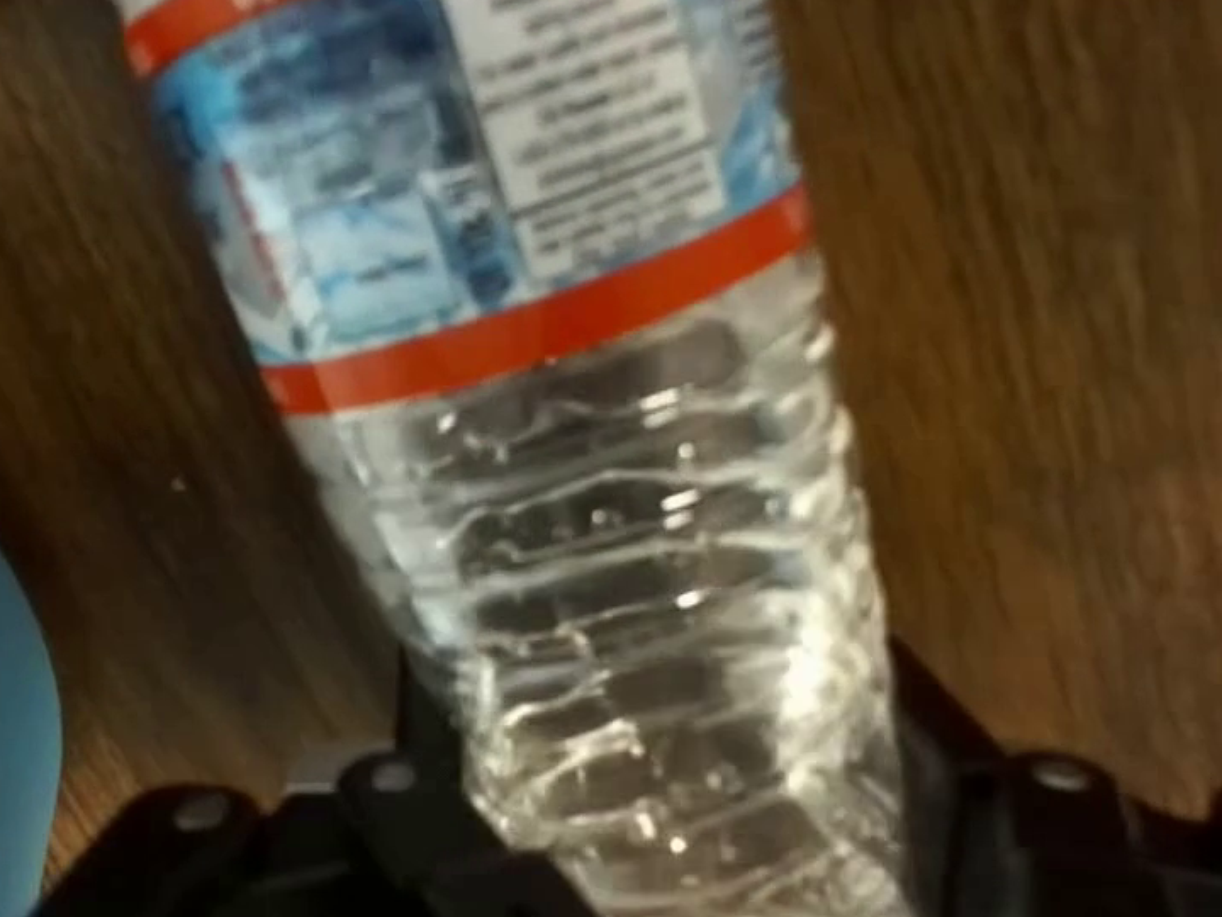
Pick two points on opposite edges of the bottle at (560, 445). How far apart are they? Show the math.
Real span: about 5.4 cm
Opposite edges: (318, 493), (839, 390)
Span in pixels = sqrt((839 - 318)^2 + (493 - 390)^2) = 531 px
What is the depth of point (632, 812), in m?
0.132
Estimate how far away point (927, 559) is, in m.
0.173
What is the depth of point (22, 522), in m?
0.221
